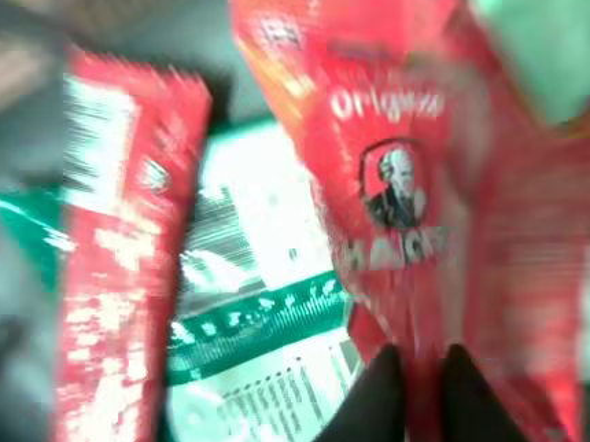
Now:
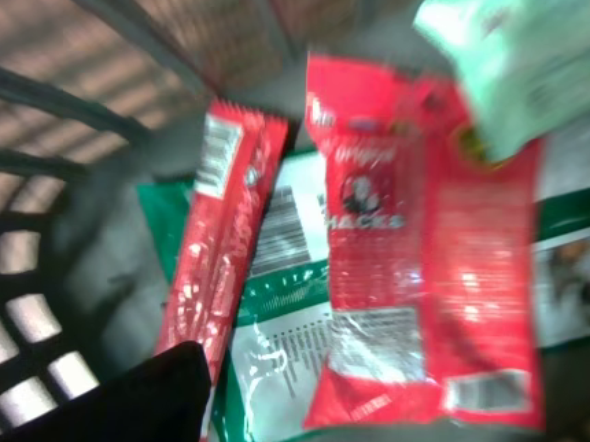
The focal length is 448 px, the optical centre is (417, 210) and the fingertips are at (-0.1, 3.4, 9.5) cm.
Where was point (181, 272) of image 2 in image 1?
[68, 324]
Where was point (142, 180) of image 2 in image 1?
out of view
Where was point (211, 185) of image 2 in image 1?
[92, 194]
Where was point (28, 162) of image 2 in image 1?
out of view
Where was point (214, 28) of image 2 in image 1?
out of view
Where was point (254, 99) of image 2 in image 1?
[141, 47]
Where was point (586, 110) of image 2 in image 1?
out of view
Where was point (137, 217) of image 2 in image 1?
[0, 238]
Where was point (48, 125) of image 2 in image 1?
out of view
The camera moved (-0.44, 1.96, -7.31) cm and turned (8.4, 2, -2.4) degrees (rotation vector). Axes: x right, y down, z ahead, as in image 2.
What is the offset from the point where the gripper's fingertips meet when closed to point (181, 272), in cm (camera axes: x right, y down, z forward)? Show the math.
Match in image 1: (68, 324)
Lens distortion: small
Without the rotation = (68, 324) rotated by (-8.4, -2, 2.4) degrees = (18, 385)
Parallax in x = 18 - 181 = -163 px
Pixels from centre = 18 - 417 = -399 px
Depth = (focal length · move right - pixels from centre · move ahead) / parallax = (448 · (-0.44) - (-399) · (-7.31)) / (-163) = (-197.12 - 2916.69) / (-163) = -3113.81 / (-163) = 19.1 cm
Right of the camera = (x - centre x) · depth / focal length = (181 - 417) · 19.1 / 448 = -10.1 cm
Down from the camera = (y - centre y) · depth / focal length = (272 - 210) · 19.1 / 448 = 2.6 cm
Offset = (right, down, depth) - fingertips = (-10.1, 2.6, 19.1) - (-0.1, 3.4, 9.5) = (-10.0, -0.8, 9.6) cm
Between the fingers? no
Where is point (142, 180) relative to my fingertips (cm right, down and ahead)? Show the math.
Match in image 1: out of view, so can't triangulate
Depth ≈ 20.0 cm
Right of the camera ≈ -12.5 cm
Down from the camera ≈ -1.4 cm
Offset = (right, down, depth) - fingertips = (-12.5, -1.4, 20.0) - (-0.1, 3.4, 9.5) = (-12.4, -4.8, 10.5) cm
Between the fingers? no
